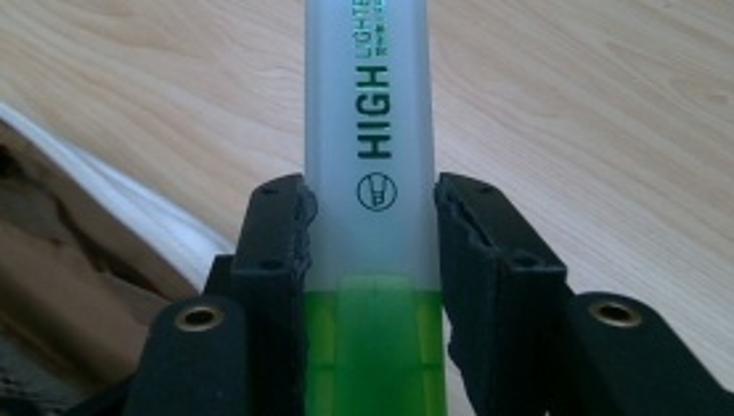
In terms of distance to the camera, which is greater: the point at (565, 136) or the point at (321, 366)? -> point at (565, 136)
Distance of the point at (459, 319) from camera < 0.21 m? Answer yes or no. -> Yes.
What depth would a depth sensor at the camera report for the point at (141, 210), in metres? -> 0.163
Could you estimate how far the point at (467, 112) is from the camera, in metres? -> 0.304
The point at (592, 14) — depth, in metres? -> 0.337
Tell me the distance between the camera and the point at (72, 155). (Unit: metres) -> 0.167
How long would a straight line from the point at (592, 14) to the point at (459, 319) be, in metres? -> 0.305
